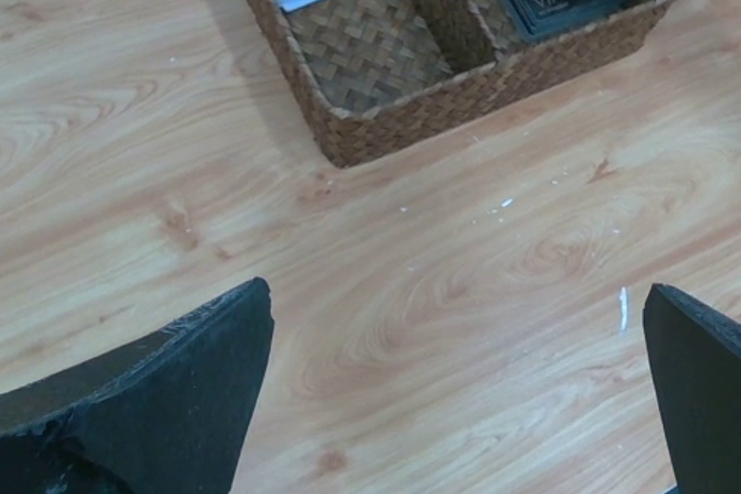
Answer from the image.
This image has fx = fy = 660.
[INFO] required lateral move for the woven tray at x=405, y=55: left
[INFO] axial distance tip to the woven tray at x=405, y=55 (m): 0.304
